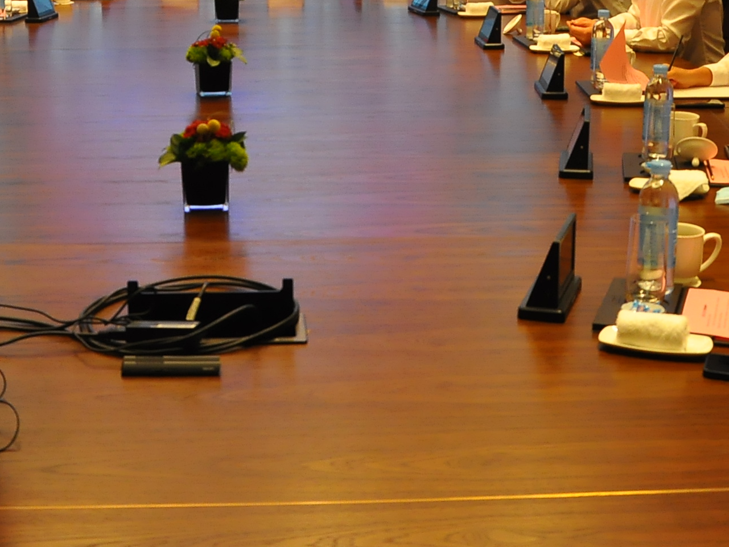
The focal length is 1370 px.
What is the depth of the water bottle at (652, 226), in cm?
214.9
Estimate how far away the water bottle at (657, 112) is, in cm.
310.2
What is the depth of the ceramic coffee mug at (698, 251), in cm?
233.9
